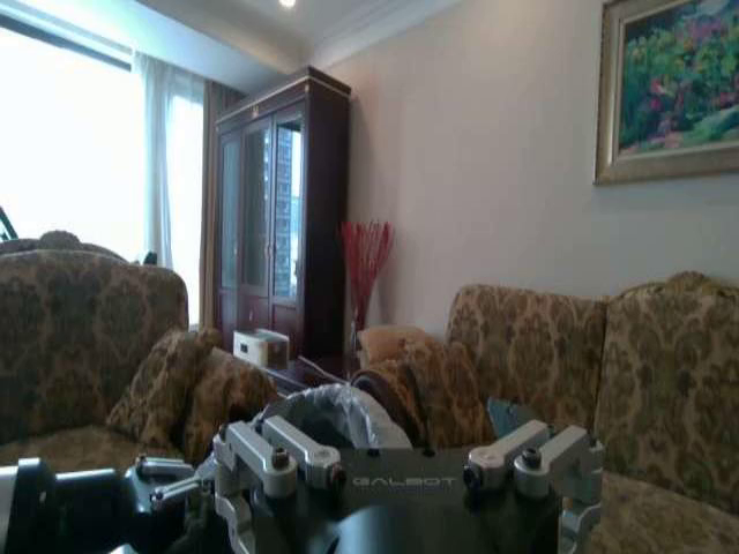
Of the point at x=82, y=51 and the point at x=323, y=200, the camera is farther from the point at x=82, y=51.
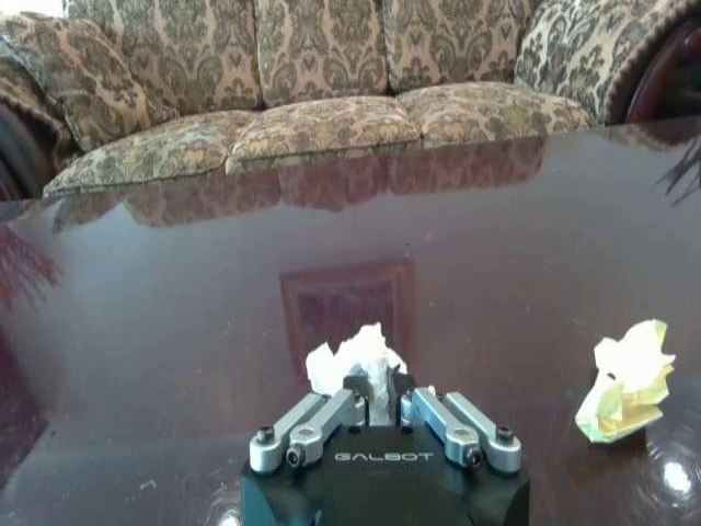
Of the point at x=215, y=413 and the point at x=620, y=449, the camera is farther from the point at x=215, y=413.
